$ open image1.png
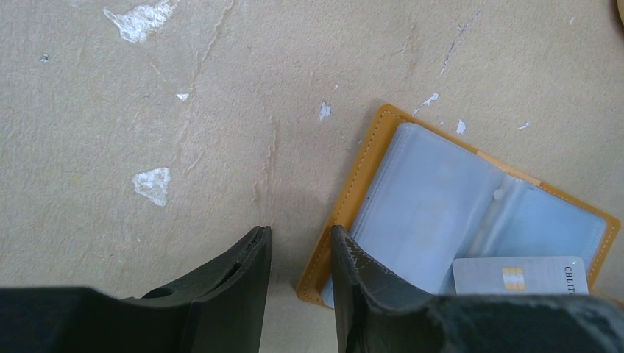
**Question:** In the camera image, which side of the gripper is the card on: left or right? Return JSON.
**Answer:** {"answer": "right"}

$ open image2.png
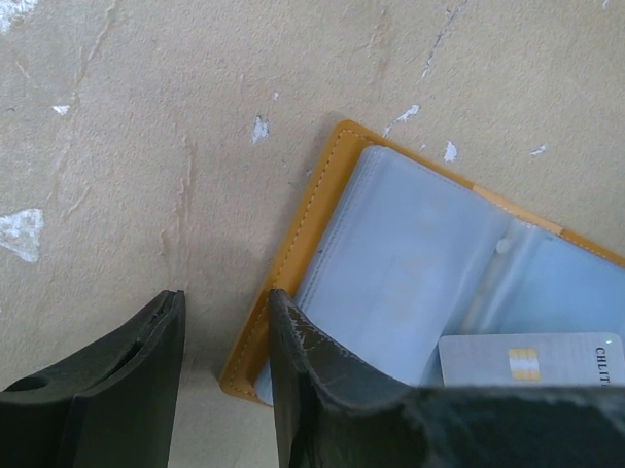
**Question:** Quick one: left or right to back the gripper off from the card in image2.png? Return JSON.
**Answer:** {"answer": "left"}

